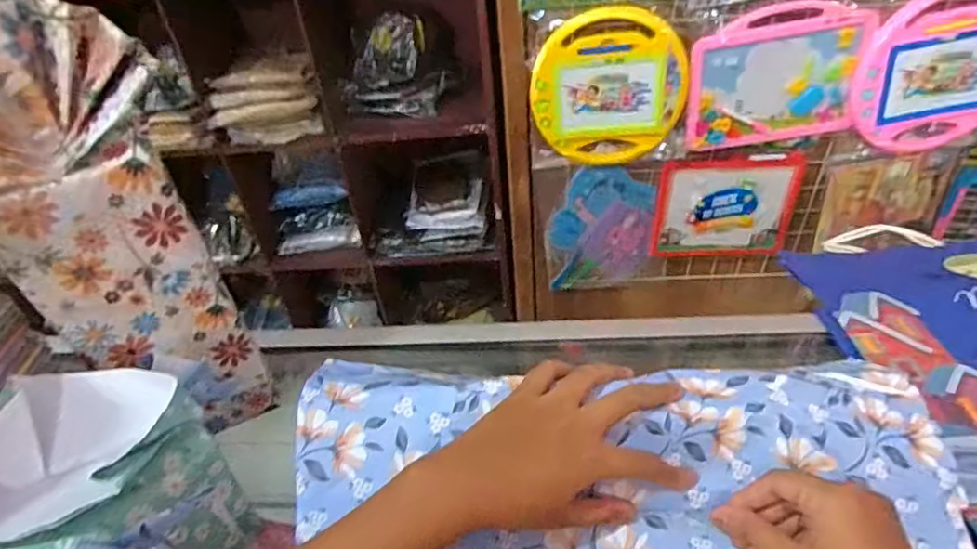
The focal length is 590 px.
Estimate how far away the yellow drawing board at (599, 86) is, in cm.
112.2
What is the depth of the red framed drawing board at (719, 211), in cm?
127.3
